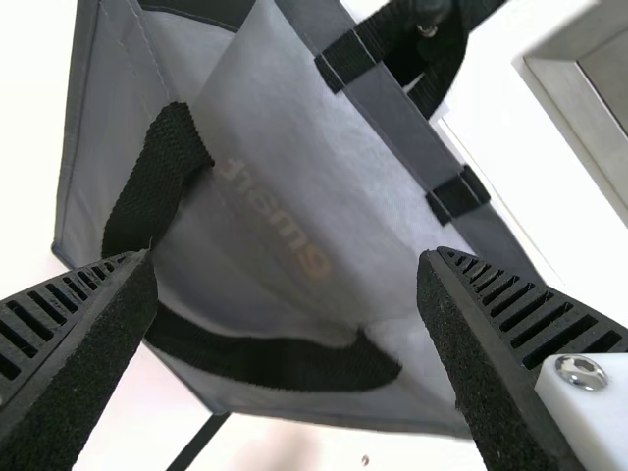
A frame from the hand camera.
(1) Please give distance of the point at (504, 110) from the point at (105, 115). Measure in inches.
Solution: about 13.6in
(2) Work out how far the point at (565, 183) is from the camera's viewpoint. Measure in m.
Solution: about 0.385m
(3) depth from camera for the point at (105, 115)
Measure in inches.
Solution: about 8.3in
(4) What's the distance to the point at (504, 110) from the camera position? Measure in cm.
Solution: about 37.1cm
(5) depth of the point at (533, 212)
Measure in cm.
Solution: about 42.1cm
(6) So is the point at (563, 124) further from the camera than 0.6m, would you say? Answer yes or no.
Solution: no
